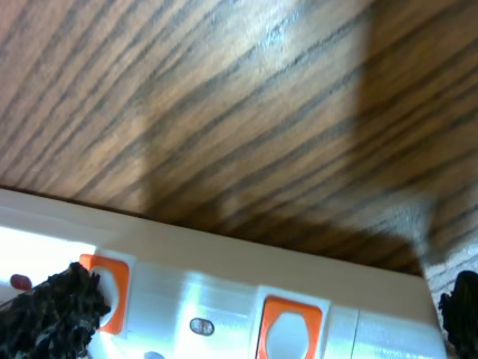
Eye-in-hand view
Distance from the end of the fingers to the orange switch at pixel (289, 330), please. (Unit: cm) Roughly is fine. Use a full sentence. The Euclidean distance from the gripper fingertips to the orange switch at pixel (289, 330) is 1cm.
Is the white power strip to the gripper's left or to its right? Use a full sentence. In this image, the white power strip sits on the gripper's left.
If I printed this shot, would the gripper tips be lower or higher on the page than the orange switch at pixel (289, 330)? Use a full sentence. The gripper tips are higher in the shot.
